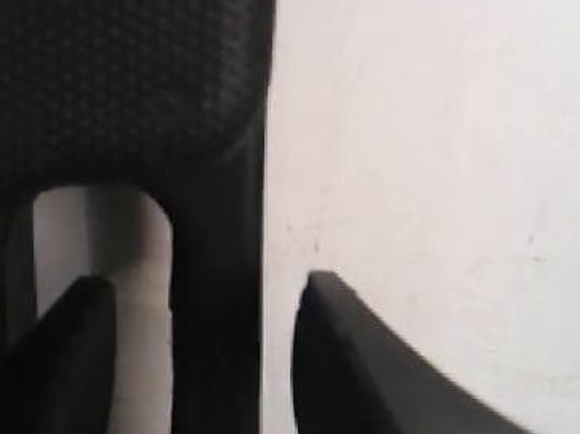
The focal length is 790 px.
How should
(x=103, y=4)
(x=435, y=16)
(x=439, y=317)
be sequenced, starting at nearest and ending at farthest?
(x=103, y=4), (x=435, y=16), (x=439, y=317)

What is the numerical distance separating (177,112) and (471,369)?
0.11 metres

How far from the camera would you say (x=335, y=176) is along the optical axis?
6.26 inches

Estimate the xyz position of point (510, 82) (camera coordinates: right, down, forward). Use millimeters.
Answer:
(42, -26, 158)

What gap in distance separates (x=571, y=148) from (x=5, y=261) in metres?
0.11

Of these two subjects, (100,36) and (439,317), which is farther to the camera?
(439,317)

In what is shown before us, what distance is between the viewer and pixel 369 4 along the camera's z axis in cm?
14.9

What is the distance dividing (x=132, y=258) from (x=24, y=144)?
0.07 metres

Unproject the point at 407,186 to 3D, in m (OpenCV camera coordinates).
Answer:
(0.023, -0.006, 0.162)

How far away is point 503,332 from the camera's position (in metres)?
0.18

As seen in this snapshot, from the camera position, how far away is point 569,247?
0.562ft

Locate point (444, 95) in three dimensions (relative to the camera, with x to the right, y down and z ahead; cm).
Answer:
(3.0, -2.4, 15.7)

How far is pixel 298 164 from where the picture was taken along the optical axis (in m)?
0.16

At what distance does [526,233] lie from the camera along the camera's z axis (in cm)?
16.9

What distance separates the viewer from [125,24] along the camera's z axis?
0.293 feet

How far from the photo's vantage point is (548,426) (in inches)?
7.26

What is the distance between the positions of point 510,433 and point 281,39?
90 mm

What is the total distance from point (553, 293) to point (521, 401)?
0.03 m

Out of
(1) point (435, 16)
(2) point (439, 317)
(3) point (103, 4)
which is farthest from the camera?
(2) point (439, 317)

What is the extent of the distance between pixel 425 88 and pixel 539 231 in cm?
3.9

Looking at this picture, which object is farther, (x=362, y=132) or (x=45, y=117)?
(x=362, y=132)

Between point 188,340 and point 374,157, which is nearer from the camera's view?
point 188,340

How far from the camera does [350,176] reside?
0.16m
